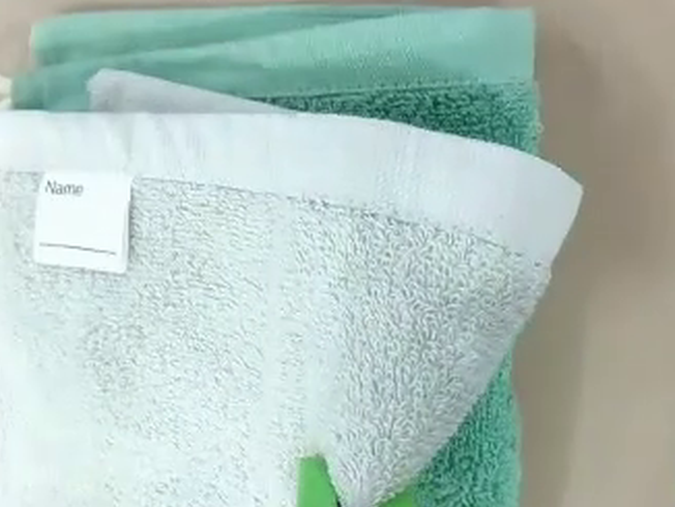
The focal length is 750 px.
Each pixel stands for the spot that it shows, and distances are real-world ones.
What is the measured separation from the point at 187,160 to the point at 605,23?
0.125 meters

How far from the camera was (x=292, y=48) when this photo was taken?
201mm

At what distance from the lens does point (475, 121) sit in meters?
0.188

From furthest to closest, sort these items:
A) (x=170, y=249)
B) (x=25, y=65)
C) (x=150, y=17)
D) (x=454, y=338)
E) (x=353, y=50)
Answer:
1. (x=25, y=65)
2. (x=150, y=17)
3. (x=353, y=50)
4. (x=170, y=249)
5. (x=454, y=338)

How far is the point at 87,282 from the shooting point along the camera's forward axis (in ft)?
0.599

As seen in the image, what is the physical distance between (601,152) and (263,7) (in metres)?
0.112

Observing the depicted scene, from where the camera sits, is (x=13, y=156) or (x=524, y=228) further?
(x=13, y=156)

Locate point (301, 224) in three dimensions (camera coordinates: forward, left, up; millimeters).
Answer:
(157, 8, 6)

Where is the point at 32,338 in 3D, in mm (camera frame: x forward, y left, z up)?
(193, 84, -22)

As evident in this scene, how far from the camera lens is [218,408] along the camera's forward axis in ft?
0.548

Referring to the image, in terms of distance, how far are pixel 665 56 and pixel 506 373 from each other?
0.337ft

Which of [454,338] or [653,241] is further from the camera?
[653,241]

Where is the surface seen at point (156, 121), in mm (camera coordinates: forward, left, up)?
(173, 43, 32)

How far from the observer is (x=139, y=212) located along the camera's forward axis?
176 mm

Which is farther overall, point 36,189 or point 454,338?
point 36,189

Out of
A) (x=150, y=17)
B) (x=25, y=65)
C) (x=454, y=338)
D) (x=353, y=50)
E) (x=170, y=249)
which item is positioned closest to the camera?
(x=454, y=338)

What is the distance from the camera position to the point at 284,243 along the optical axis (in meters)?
0.158

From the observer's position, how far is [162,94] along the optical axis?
0.207 m

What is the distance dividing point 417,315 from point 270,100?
0.286 feet

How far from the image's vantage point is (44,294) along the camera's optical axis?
189 mm

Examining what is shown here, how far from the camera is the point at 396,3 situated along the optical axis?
0.219 metres

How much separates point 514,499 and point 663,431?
0.174 ft

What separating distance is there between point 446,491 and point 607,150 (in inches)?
4.31
